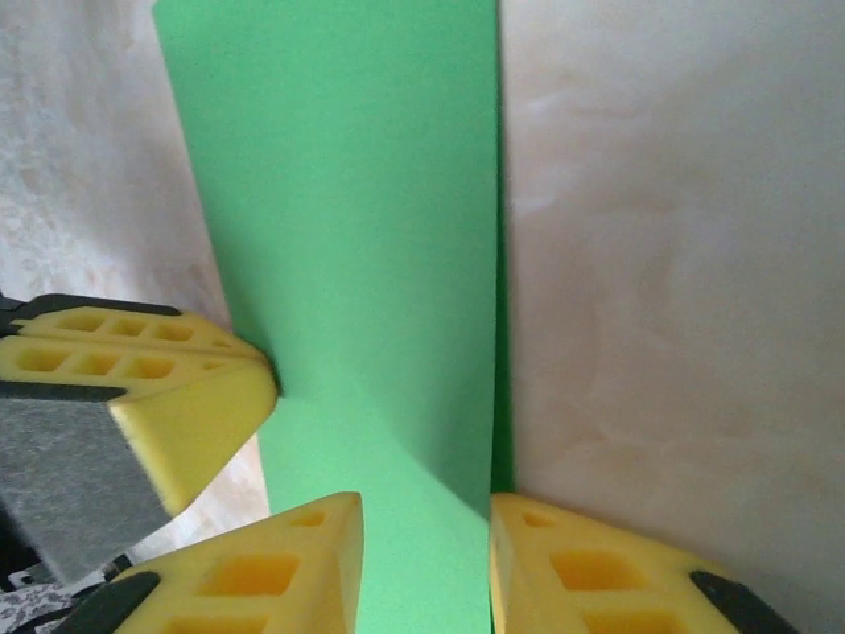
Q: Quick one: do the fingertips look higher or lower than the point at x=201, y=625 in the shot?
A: In the shot, the fingertips appear higher than the point at x=201, y=625.
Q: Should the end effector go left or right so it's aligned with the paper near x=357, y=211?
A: Left, I think.
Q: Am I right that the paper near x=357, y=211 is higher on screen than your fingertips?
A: Yes.
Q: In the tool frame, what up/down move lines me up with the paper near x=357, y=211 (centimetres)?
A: Move 4.8 centimetres up.
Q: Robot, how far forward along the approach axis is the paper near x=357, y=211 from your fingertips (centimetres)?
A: Close to 3.0 centimetres.
